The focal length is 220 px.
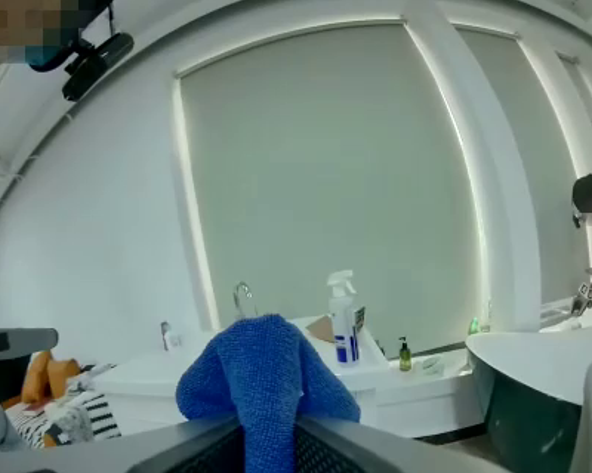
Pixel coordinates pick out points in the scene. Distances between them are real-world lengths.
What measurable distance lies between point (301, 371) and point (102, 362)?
1.875m

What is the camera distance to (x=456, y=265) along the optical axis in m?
1.102

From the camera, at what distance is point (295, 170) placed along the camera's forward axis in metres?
1.237

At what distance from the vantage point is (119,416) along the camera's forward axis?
537 millimetres

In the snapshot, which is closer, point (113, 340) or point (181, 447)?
point (181, 447)

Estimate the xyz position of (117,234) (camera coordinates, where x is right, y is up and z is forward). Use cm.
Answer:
(-110.1, 7.6, 117.7)

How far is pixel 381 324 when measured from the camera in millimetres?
1093

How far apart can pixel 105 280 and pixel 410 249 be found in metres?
1.836

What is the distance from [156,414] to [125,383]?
163mm

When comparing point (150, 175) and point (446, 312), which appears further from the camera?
point (150, 175)

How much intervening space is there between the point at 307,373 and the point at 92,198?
1873mm

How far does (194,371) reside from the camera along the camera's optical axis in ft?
0.291

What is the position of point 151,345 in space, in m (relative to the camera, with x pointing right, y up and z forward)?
(-0.851, -0.601, 1.040)

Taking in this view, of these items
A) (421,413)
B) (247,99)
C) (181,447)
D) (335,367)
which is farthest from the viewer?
(247,99)

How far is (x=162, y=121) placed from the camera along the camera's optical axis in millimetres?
1254

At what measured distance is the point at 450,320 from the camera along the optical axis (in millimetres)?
1067

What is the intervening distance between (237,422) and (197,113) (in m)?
1.688

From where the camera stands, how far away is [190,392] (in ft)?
0.281

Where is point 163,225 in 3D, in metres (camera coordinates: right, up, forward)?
(-0.720, 0.092, 1.133)

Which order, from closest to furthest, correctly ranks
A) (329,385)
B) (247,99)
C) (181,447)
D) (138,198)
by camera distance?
1. (181,447)
2. (329,385)
3. (138,198)
4. (247,99)

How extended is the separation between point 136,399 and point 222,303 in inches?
27.34

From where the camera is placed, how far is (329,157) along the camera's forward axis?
122.7cm

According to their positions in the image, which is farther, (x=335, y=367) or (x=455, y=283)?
(x=455, y=283)
